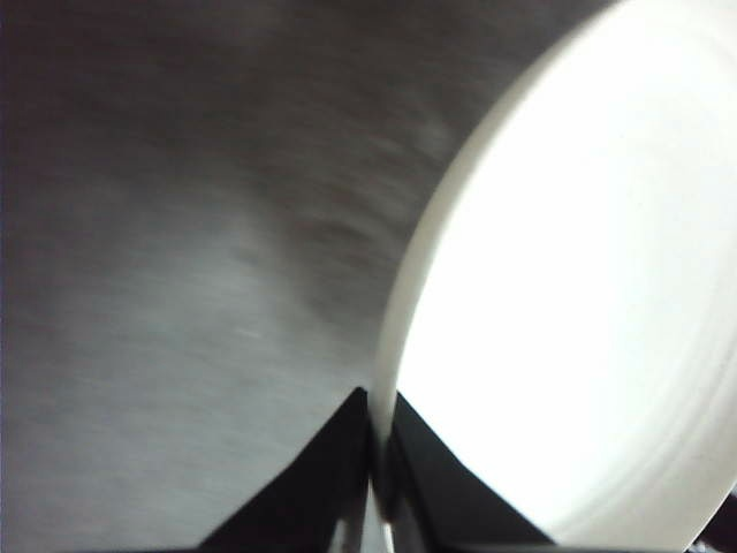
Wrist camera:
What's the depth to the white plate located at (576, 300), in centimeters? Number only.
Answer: 15.2
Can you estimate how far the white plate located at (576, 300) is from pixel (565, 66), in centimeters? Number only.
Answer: 7.0
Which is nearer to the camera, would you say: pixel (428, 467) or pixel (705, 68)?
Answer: pixel (428, 467)
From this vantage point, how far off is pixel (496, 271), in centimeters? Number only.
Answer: 12.7
